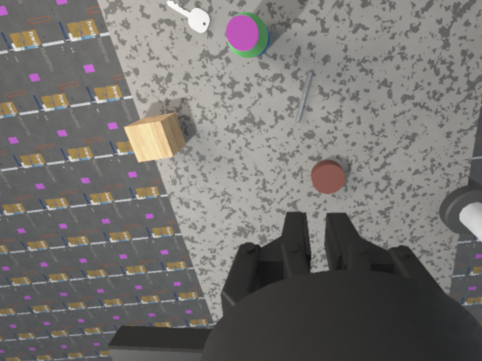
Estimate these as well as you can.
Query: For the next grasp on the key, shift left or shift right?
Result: Left
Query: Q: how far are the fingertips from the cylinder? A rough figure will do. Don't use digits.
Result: Two hundred eighty-eight millimetres
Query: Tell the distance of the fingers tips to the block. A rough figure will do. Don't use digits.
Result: Two hundred ninety-eight millimetres
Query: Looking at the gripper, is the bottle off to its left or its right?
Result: Left
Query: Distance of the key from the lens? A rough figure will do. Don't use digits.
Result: Three hundred twenty-nine millimetres
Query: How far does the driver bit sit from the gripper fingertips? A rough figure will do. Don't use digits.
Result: Two hundred seventy-six millimetres
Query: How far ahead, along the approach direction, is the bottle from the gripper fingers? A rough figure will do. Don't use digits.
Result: One hundred fifty-eight millimetres
